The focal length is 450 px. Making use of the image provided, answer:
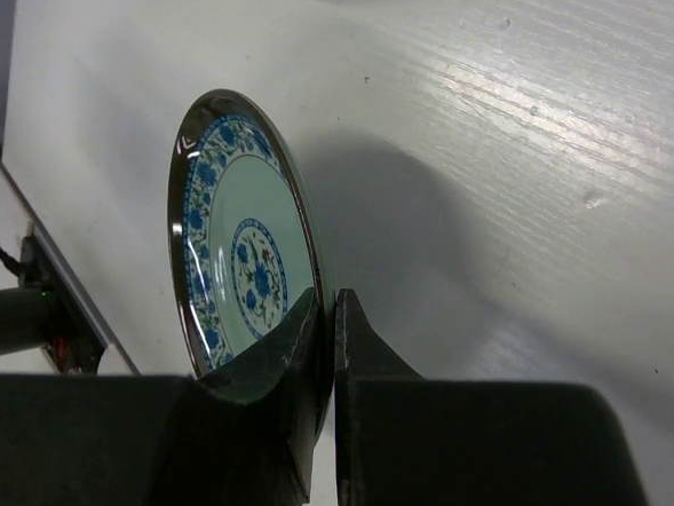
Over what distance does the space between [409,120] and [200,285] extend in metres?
0.129

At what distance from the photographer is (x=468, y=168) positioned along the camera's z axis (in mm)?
173

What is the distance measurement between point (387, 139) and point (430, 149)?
0.022 metres

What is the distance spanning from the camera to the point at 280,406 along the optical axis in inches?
2.91

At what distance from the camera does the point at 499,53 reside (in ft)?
0.529

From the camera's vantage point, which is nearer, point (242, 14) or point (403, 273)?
point (403, 273)

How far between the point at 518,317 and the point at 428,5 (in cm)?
12.9

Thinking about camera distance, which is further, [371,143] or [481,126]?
[371,143]

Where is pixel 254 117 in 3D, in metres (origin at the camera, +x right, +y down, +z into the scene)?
(-0.029, -0.048, 0.159)

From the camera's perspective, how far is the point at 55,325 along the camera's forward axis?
447 millimetres

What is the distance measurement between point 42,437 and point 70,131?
47.2 centimetres

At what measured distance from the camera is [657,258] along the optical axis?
0.444 feet

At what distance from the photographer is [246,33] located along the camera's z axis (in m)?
0.250

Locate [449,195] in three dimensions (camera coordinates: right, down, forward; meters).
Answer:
(0.045, -0.023, 0.179)

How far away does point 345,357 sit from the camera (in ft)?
0.290

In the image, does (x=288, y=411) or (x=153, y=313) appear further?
(x=153, y=313)

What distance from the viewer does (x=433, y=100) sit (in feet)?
0.591

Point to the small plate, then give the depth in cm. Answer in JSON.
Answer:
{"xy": [240, 258], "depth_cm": 20.5}
